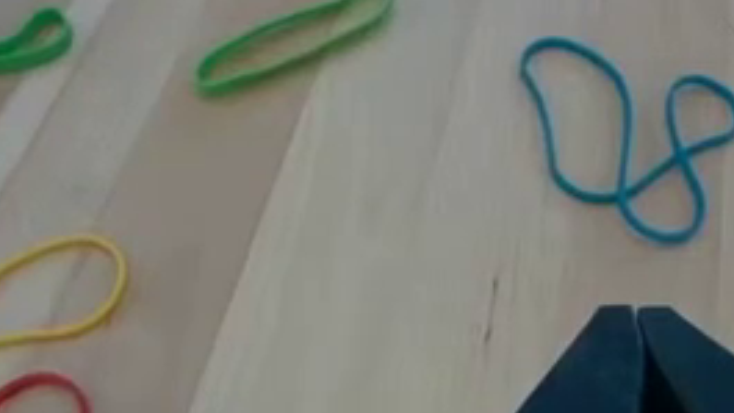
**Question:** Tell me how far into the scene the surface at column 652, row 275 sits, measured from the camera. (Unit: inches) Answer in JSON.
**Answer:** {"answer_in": 10}

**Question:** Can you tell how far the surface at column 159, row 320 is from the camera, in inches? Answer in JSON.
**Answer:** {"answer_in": 10}

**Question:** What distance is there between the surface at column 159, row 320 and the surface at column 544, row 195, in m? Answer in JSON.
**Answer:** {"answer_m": 0.12}

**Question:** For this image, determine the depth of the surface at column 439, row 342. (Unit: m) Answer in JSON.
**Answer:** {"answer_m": 0.26}

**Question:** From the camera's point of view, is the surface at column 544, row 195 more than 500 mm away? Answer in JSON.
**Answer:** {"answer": false}

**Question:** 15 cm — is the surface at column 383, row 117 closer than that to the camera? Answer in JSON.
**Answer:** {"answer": false}

